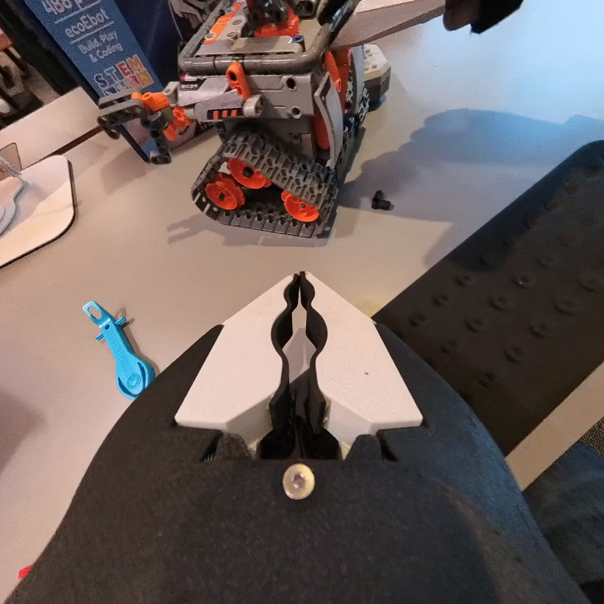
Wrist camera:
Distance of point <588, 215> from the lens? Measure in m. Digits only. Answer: 0.173
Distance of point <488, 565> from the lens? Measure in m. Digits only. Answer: 0.040
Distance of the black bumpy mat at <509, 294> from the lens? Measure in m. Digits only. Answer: 0.161
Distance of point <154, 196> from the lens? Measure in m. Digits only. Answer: 0.294
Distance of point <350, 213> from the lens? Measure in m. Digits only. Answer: 0.235
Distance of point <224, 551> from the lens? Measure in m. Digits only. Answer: 0.041
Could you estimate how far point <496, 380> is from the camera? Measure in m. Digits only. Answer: 0.142
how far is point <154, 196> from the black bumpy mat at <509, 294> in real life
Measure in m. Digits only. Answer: 0.346
